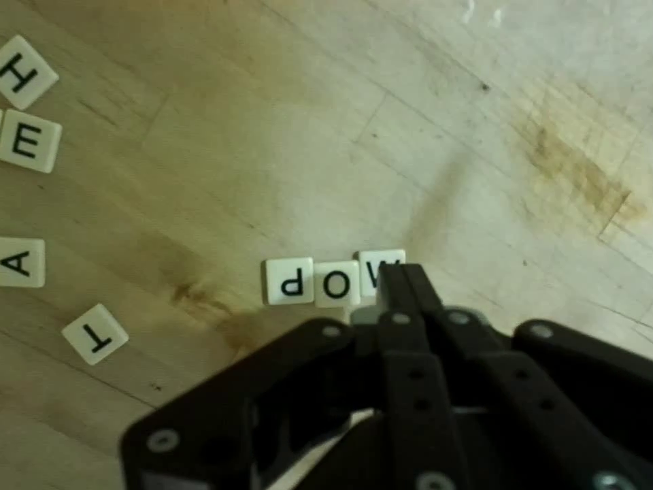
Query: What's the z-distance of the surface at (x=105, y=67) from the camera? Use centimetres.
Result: 17.9 cm
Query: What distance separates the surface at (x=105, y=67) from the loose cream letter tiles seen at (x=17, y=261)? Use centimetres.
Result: 8.0 cm
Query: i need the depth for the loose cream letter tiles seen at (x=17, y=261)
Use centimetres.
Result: 18.4 cm
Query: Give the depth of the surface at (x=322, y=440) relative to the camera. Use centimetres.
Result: 11.8 cm
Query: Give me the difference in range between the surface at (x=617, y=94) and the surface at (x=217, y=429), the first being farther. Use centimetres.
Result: 11.7 cm
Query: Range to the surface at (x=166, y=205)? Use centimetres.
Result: 19.1 cm
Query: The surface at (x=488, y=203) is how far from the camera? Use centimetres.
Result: 20.6 cm
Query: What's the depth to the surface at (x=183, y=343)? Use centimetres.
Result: 20.1 cm
